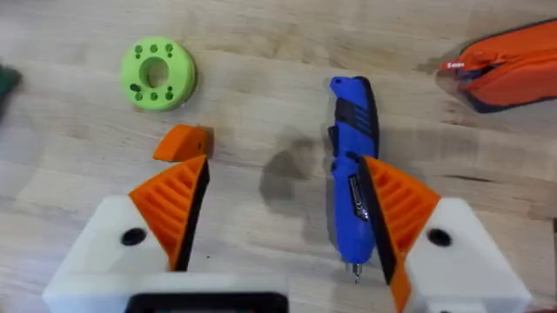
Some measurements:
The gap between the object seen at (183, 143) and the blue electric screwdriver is 140 mm.
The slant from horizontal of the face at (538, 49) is 31°.
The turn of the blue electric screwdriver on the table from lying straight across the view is 89°.
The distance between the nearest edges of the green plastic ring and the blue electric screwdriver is 159 mm.
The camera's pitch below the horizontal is 84°.
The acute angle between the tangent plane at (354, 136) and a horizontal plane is 9°.
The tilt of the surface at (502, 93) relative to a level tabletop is 70°.
